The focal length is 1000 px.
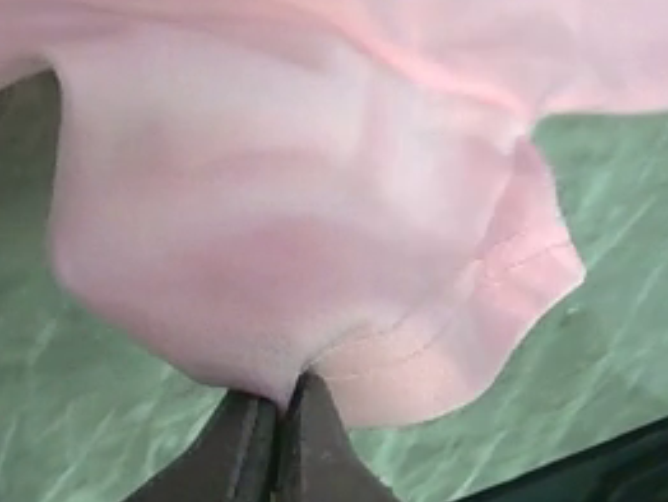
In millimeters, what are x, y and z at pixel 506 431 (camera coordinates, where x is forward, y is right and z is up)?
(368, 63, -67)

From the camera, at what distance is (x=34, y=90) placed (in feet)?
0.608

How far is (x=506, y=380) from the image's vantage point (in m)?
0.351

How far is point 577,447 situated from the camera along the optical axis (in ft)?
1.360

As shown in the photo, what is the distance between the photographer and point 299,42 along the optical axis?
0.682 feet

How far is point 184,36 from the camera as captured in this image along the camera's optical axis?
0.186 m

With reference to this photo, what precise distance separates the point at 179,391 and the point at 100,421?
22 mm

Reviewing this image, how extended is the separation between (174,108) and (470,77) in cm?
10.4

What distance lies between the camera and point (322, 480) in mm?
99

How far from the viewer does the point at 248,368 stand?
0.140m

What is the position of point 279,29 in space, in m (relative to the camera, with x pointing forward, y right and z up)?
(0.206, -0.011, 0.045)

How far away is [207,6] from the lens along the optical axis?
0.647ft

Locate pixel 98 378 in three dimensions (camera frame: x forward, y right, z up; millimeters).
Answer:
(226, -54, -29)

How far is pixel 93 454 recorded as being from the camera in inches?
9.28
